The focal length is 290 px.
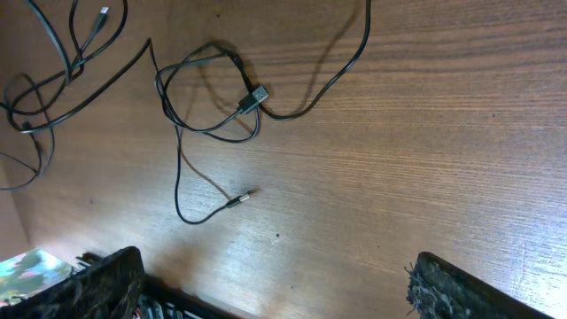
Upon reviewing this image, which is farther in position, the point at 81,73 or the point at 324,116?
the point at 81,73

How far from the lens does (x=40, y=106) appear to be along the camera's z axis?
56.8cm

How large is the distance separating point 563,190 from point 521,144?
0.039 metres

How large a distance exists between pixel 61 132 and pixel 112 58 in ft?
0.809

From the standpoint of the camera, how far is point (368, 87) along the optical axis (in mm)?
241

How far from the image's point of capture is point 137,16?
363 mm

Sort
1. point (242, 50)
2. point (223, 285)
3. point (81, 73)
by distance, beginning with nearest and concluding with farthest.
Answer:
point (242, 50) < point (223, 285) < point (81, 73)

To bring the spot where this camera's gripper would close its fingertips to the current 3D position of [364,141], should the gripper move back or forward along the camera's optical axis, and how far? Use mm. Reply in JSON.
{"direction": "forward", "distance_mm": 158}

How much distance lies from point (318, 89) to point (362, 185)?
97 millimetres

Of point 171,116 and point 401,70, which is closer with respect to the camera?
point 401,70

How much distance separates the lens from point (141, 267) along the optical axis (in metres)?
0.095

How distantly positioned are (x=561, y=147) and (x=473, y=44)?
8.8cm

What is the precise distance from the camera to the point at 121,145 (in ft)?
1.483

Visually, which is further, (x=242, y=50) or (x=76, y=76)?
(x=76, y=76)

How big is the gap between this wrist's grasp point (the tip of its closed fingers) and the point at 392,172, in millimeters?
182

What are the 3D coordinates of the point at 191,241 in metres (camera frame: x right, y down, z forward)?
(-0.130, 0.120, 0.418)

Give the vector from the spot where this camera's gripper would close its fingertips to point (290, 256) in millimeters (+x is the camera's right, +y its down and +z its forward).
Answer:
(11, 77, 235)

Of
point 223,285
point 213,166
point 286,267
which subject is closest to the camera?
point 286,267

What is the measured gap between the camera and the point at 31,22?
1.656 ft

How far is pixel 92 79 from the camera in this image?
449 mm

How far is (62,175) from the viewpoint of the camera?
59.3 cm

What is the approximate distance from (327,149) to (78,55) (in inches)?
16.94

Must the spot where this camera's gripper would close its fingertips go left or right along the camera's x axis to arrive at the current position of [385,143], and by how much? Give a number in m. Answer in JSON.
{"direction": "right", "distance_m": 0.089}

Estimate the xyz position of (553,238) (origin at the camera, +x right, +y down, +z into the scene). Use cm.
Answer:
(19.2, 5.6, 20.1)

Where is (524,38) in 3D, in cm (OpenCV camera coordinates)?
(15.7, -7.8, 18.4)

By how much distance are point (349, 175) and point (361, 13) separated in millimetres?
137

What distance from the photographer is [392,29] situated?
0.724 ft
